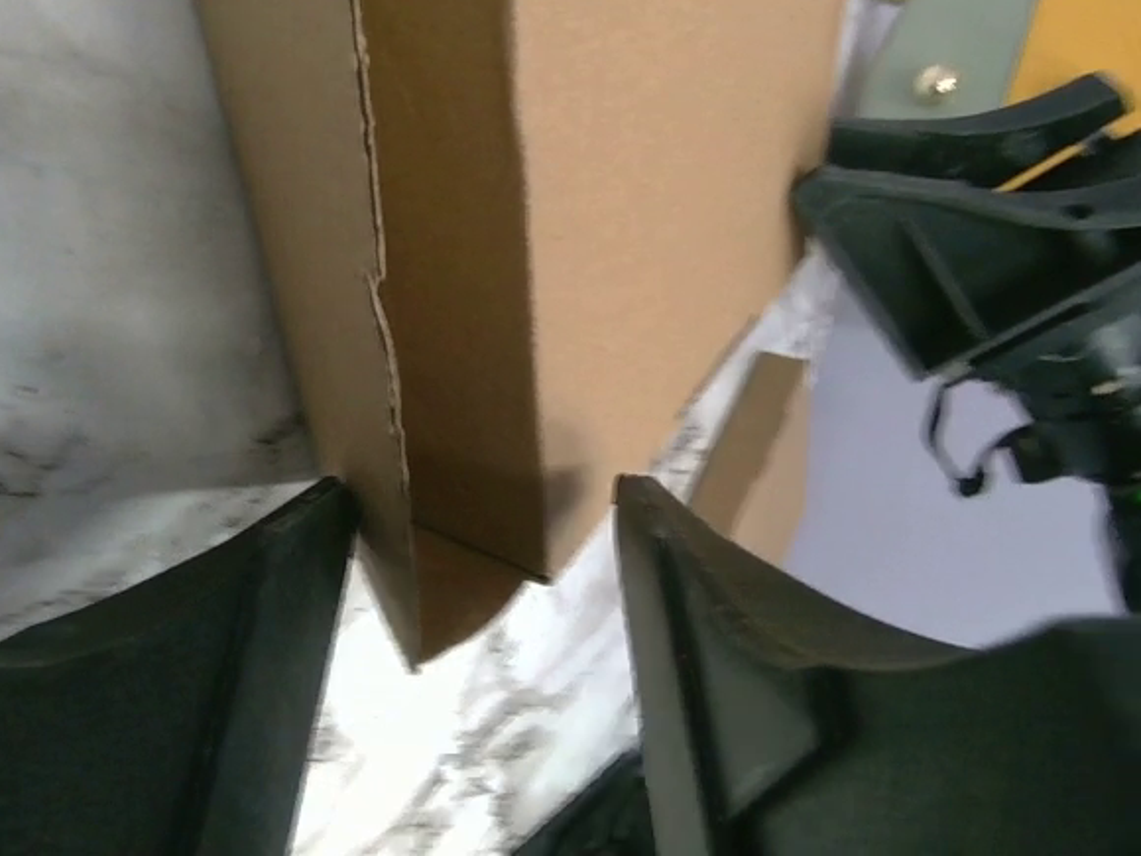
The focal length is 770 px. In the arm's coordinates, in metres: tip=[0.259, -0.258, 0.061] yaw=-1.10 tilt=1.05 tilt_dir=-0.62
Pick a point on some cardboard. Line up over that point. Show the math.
Cardboard: pixel (526, 128)
Going straight down, the gripper lands at: (481, 489)
Error right in the image ≈ -0.012 m (measured parallel to the ground, though from here the point appears right of the landing spot)
Error up in the image ≈ 0.069 m
Image right, in the arm's axes = (cos(yaw), sin(yaw)) = (cos(-1.10), sin(-1.10)) = (0.454, -0.891)
Image up, in the arm's axes = (-sin(yaw), cos(yaw)) = (0.891, 0.454)
Move = error right × image right + error up × image up = -0.012 × (0.454, -0.891) + 0.069 × (0.891, 0.454) = (0.056, 0.042) m
Goal = tip + move = (0.259, -0.258) + (0.056, 0.042) = (0.315, -0.216) m
Distance to move = √(0.056² + 0.042²) = 0.070 m
Lined up already (within 0.02 m)? 0.070 ≥ 0.02, so no
